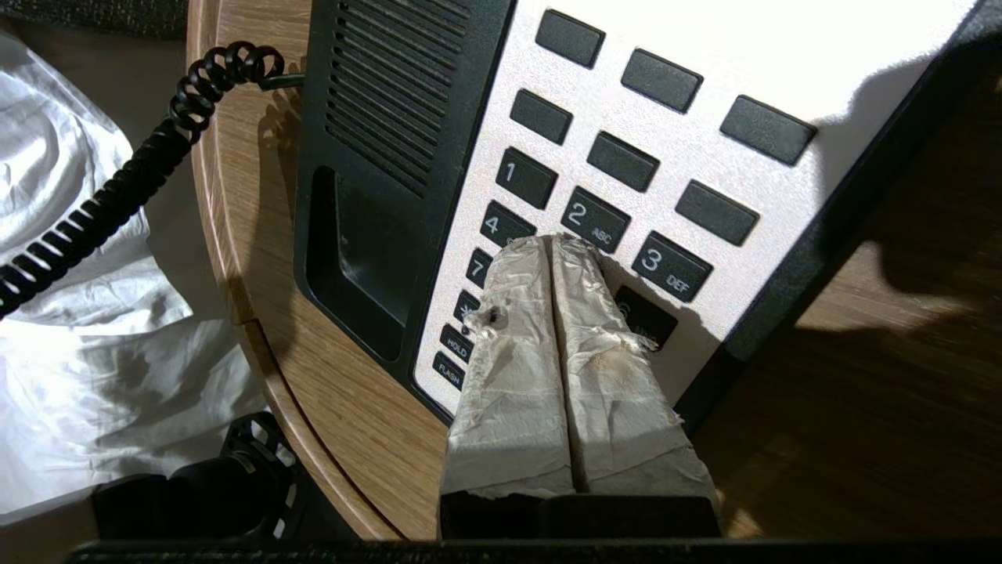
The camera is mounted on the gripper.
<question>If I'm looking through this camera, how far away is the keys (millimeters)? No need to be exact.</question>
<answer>112 mm</answer>
